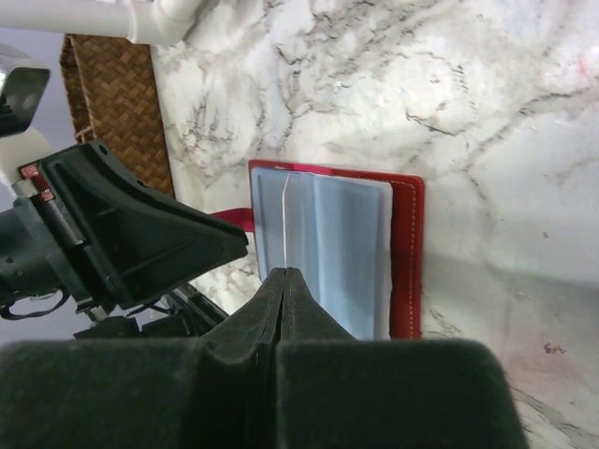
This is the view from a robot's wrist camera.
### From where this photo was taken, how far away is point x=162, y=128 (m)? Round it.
0.45 metres

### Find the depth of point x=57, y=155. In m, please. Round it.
0.20 metres

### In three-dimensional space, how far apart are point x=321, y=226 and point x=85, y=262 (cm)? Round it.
14 centimetres

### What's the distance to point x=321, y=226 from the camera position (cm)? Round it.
22 centimetres

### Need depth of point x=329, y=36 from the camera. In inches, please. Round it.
8 inches

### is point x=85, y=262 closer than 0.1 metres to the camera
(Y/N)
N

